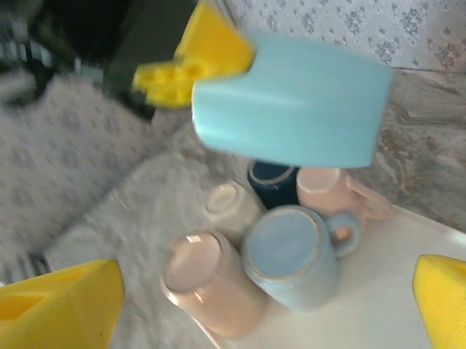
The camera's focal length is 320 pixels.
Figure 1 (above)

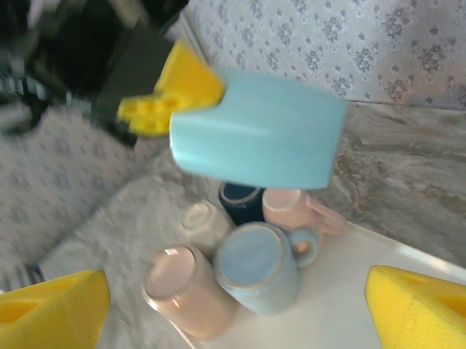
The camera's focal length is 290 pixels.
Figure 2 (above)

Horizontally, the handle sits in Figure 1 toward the right.
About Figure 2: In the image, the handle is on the right.
